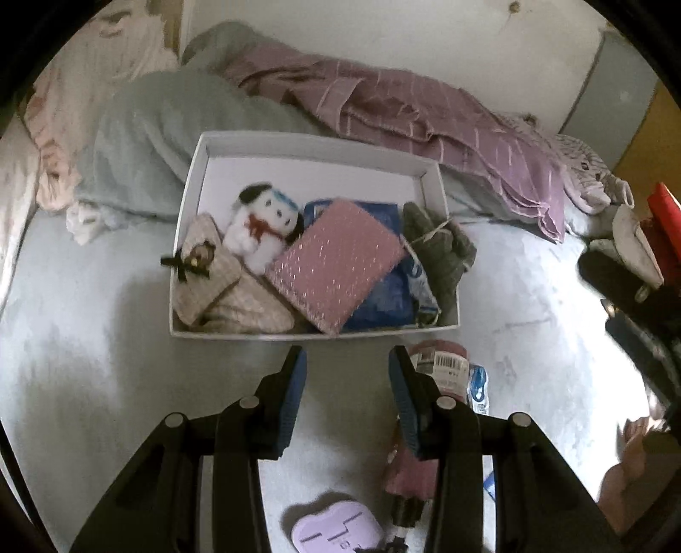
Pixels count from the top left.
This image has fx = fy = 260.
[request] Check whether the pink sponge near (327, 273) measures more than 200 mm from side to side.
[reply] nope
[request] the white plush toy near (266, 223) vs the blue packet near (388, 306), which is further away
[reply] blue packet
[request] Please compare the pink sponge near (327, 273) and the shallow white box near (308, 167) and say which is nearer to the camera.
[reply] pink sponge
